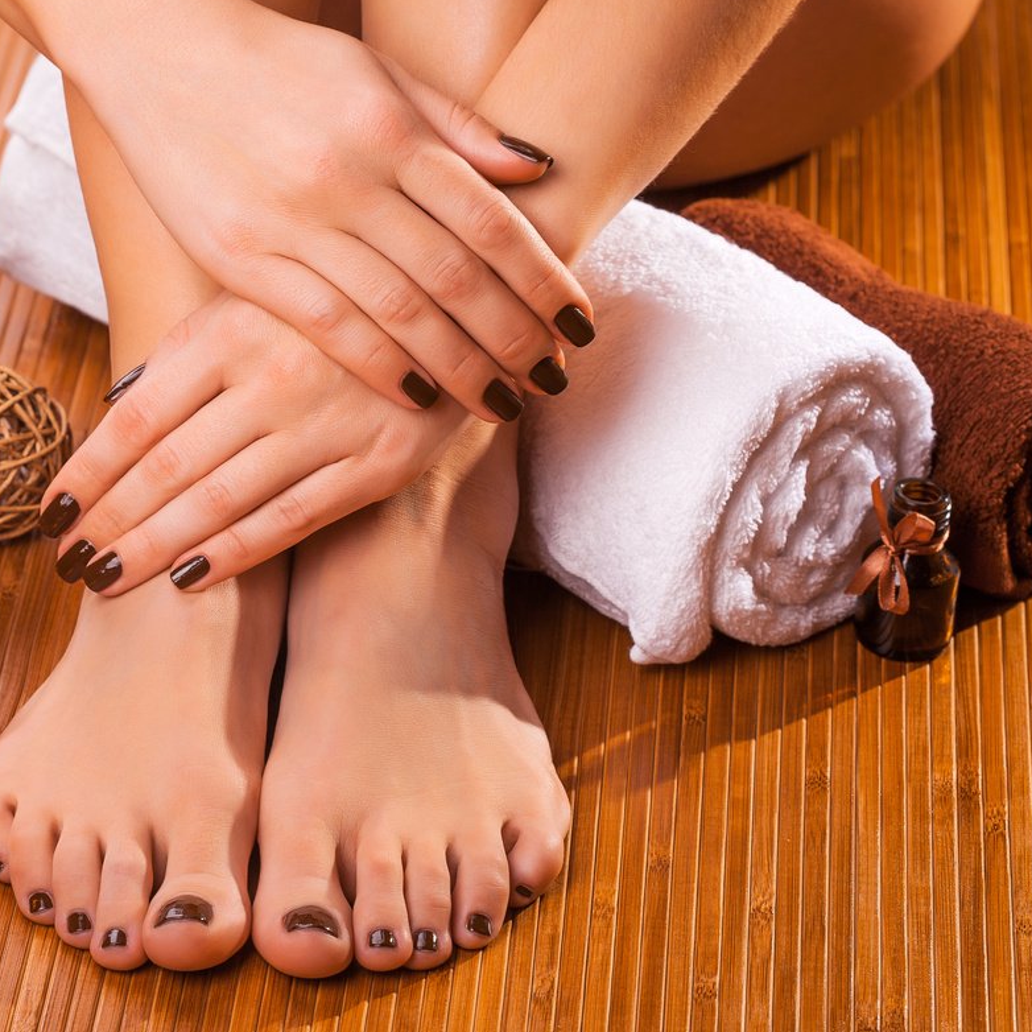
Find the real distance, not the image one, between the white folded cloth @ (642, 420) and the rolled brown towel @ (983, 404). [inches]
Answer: 4.7 inches
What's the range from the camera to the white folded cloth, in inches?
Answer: 39.1 inches
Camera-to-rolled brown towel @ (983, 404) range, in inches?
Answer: 39.8 inches
